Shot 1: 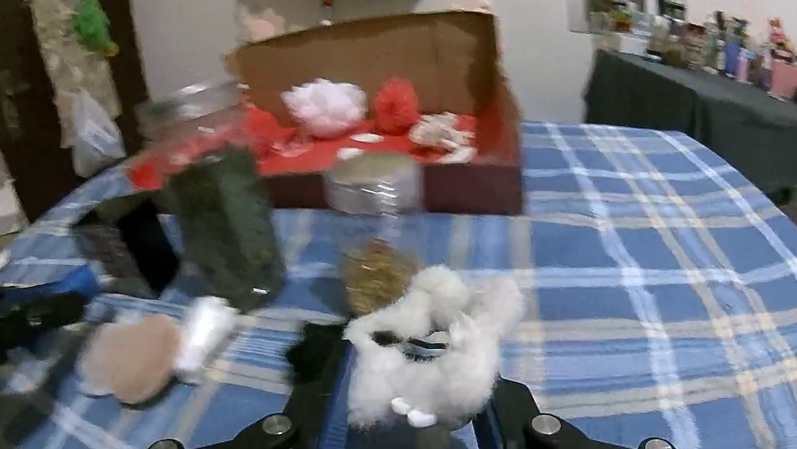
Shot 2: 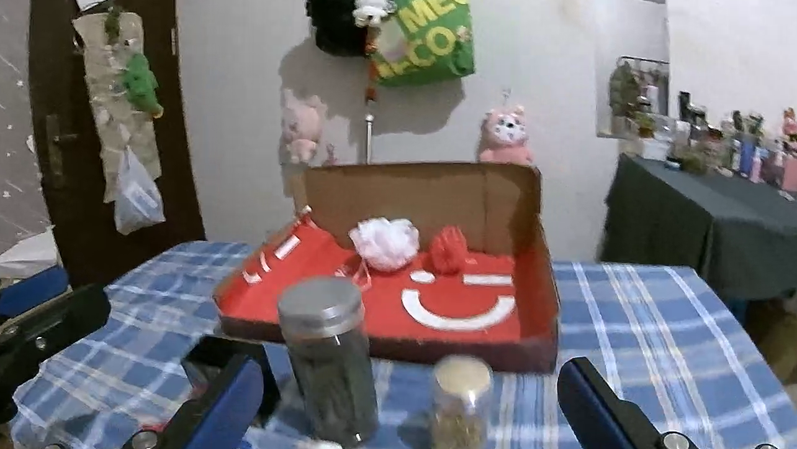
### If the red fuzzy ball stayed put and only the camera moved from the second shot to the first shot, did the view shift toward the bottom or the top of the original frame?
the bottom

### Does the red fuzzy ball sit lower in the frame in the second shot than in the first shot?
yes

